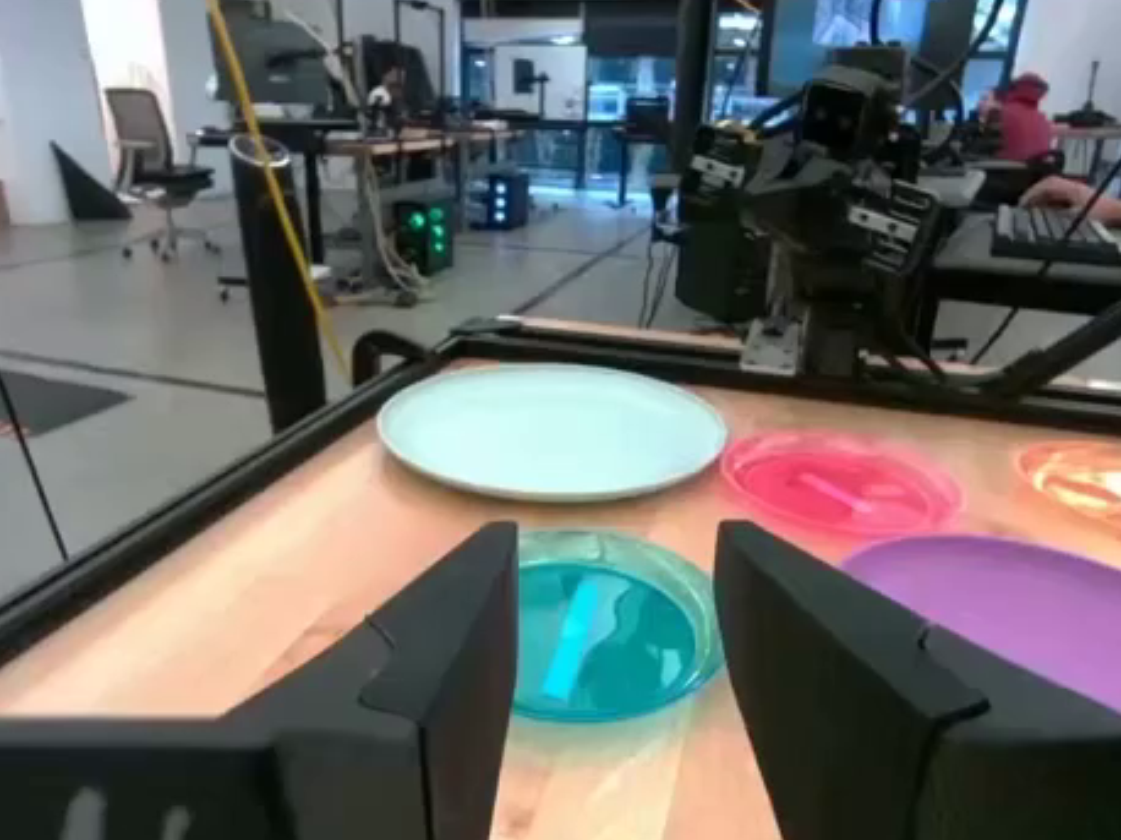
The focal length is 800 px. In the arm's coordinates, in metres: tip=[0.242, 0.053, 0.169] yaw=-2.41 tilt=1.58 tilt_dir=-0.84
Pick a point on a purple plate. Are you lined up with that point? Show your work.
Purple plate: at (1073, 618)
Where the gripper would land if lowered straight down: below the image
Error right in the image ~ 0.269 m
Error up in the image ~ 0.258 m
Image right, in the arm's axes = (cos(yaw), sin(yaw)) = (cos(-2.41), sin(-2.41)) = (-0.744, -0.668)
Image up, in the arm's axes = (-sin(yaw), cos(yaw)) = (0.668, -0.744)
Move = error right * image right + error up * image up = 0.269 * (-0.744, -0.668) + 0.258 * (0.668, -0.744) = (-0.028, -0.372) m
Goal = tip + move = (0.242, 0.053) + (-0.028, -0.372) = (0.214, -0.319) m
Distance to move = sqrt((-0.028)**2 + (-0.372)**2) = 0.373 m
Lined up (within 0.02 m)? 0.373 >= 0.02, so no
